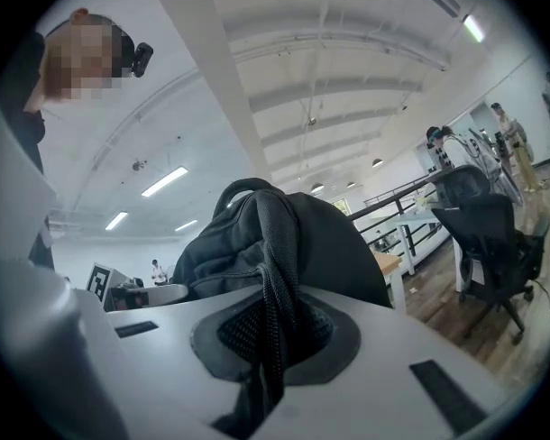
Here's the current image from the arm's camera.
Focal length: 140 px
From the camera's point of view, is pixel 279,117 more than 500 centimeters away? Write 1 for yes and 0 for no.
0
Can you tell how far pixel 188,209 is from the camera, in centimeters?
Its depth is about 583.1 centimeters.
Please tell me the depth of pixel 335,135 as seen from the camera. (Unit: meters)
Around 4.353 meters.
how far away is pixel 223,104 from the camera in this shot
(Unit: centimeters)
About 80.9 centimeters from the camera.
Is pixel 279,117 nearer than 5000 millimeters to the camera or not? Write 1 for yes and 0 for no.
1
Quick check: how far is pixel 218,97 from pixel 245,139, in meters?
They're about 0.558 meters apart.
